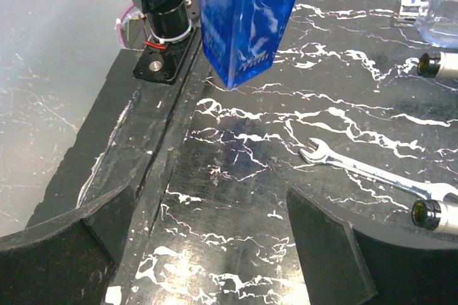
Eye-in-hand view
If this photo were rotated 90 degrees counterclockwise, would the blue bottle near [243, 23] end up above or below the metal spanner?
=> below
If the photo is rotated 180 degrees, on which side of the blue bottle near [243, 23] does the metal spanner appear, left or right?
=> left
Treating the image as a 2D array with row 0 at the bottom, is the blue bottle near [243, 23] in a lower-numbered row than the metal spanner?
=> no
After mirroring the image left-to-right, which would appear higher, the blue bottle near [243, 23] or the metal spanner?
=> the blue bottle
